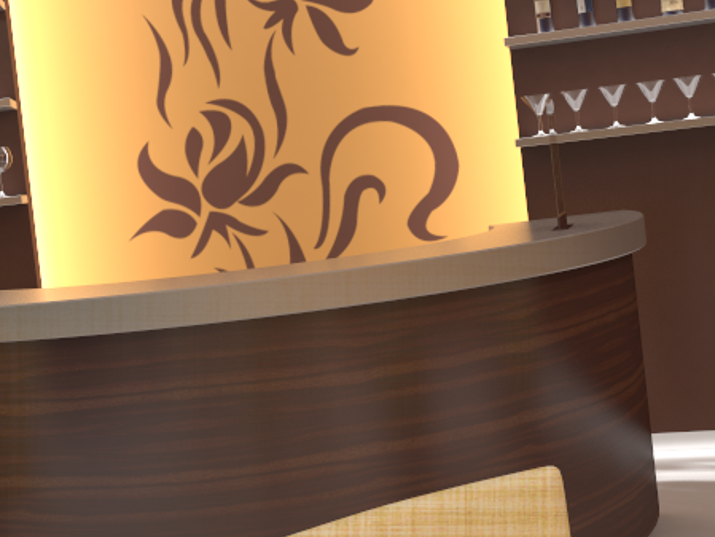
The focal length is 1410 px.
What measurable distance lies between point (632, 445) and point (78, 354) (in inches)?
71.5

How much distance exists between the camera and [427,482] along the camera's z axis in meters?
3.91

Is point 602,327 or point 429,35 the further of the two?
point 429,35

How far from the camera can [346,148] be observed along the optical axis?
22.8 feet

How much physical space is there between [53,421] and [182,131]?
3320 millimetres

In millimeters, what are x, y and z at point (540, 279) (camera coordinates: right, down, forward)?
(528, 31, 4142)

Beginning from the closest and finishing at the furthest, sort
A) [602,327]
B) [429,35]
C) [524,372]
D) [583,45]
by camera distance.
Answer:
[524,372] → [602,327] → [583,45] → [429,35]

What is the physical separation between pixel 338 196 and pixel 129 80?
119cm

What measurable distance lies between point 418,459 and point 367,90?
3.32 m

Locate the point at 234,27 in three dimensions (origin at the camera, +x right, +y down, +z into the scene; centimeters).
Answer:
(-61, -119, 692)

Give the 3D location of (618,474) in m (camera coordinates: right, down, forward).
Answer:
(0.80, 0.63, 4.42)

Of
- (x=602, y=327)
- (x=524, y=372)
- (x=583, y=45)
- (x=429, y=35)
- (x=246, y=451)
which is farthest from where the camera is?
(x=429, y=35)

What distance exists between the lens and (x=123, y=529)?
12.5 ft

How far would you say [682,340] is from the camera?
6.07m

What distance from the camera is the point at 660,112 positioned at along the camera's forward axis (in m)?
6.00

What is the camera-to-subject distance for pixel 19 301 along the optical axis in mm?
3859

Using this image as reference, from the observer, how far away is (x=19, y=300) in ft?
12.9

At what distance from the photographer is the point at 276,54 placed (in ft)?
22.7

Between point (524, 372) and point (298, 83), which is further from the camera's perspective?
point (298, 83)

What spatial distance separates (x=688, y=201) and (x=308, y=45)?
2.03m

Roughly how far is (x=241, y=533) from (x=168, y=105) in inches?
140

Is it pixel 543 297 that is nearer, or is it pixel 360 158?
pixel 543 297

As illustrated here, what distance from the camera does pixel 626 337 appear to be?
4.58 meters
